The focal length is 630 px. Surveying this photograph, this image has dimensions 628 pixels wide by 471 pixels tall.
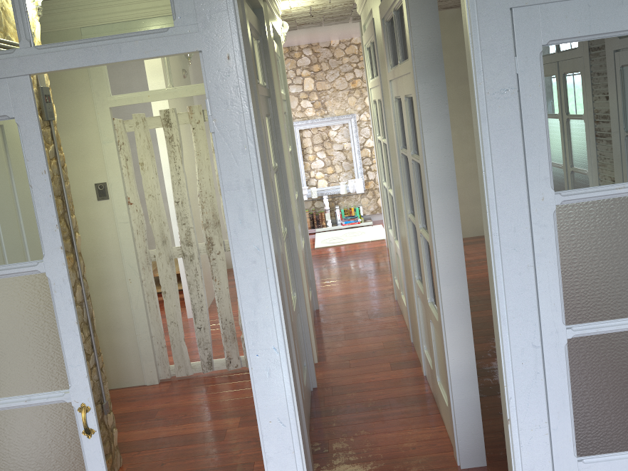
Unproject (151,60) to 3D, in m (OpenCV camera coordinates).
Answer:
(-1.60, -1.73, 6.12)

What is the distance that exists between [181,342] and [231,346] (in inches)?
15.5

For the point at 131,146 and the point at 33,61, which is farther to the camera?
the point at 131,146

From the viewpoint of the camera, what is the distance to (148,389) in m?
5.00

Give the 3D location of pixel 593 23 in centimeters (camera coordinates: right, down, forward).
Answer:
(82, -62, 180)

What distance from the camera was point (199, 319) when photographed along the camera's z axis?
5.01 m

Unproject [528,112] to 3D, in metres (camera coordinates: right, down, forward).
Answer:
(0.64, -0.37, 1.86)

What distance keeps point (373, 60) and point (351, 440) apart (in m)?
3.10

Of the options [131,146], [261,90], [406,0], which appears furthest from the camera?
[131,146]

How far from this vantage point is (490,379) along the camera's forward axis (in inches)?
171

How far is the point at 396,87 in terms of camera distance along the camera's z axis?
3881 mm

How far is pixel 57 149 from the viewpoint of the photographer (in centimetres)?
345

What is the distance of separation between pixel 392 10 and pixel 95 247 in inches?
113

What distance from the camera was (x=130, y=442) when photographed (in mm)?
4196

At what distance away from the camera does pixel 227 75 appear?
1.84 meters

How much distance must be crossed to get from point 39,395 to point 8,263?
44 centimetres

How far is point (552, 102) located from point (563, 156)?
171 millimetres

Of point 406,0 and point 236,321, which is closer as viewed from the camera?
point 406,0

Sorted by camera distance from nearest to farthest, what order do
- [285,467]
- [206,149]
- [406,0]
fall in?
[285,467]
[406,0]
[206,149]

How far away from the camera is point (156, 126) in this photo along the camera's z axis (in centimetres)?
473

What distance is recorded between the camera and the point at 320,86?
10051 millimetres

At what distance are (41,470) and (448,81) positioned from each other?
7023mm

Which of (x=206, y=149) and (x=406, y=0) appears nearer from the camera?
(x=406, y=0)
